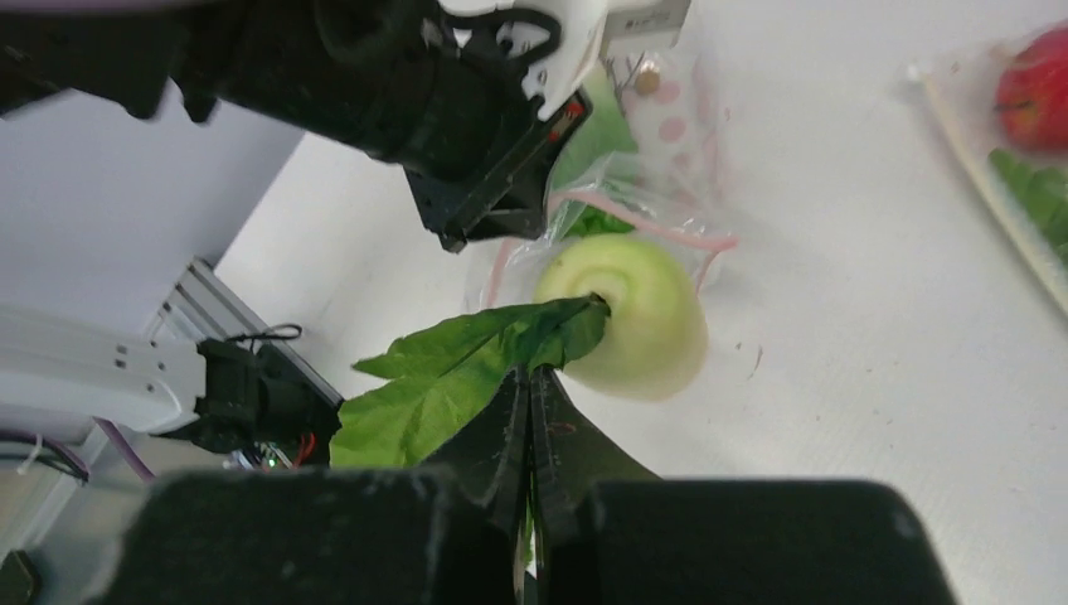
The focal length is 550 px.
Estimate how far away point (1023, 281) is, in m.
0.35
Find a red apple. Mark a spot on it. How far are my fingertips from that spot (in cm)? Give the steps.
Where the fingertips would meet: at (523, 368), depth ≈ 14.9 cm
Red apple: at (1033, 87), depth ≈ 33.2 cm
Ahead = object depth − fingertip depth = 33.2 − 14.9 = 18.3 cm
Right of the fingertips ≈ 31.2 cm
Down from the fingertips ≈ -14.9 cm
Straight-line distance = √(ahead² + right² + down²) = √(18.3² + 31.2² + (-14.9)²) = 39.1 cm
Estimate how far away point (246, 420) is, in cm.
47.5
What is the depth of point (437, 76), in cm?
22.3
